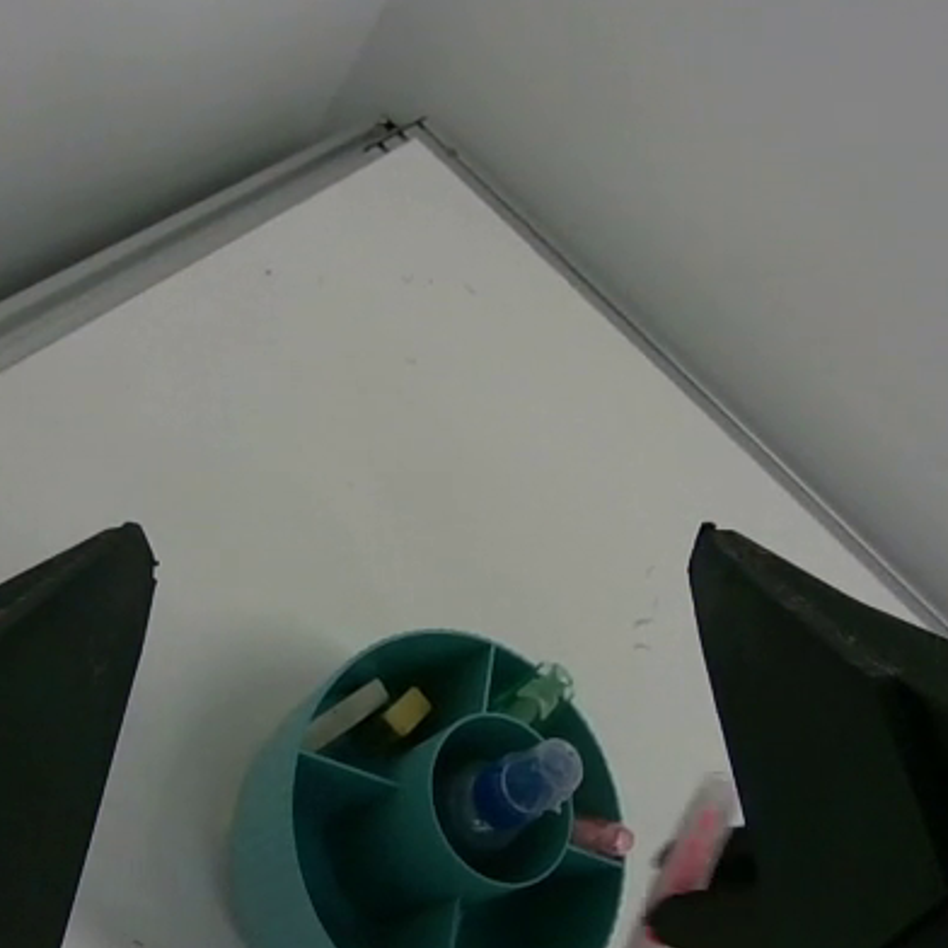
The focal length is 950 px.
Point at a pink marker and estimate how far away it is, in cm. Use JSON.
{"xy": [603, 835], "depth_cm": 38.1}
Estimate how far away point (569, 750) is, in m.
0.319
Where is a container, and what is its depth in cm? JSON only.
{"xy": [281, 821], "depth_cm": 33.8}
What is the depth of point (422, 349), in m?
0.628
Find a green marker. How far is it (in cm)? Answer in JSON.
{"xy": [538, 690], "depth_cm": 40.8}
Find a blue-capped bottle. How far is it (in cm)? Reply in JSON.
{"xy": [528, 784], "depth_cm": 32.3}
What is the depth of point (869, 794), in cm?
8.8
